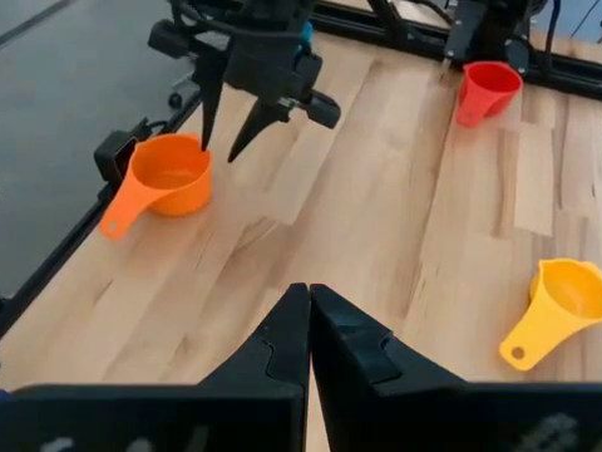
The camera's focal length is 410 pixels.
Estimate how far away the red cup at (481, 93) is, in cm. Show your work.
Physical size ≈ 6.8 cm
Opposite edges: (461, 91), (512, 97)
Size in pixels = √((512 - 461)² + (97 - 91)²) = 51 px
Distance = focal length × physical size / size in pixels = 410 × 6.8 / 51 = 54.7 cm
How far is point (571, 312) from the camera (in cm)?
39.0
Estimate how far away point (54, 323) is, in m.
0.375
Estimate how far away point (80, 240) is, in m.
0.429
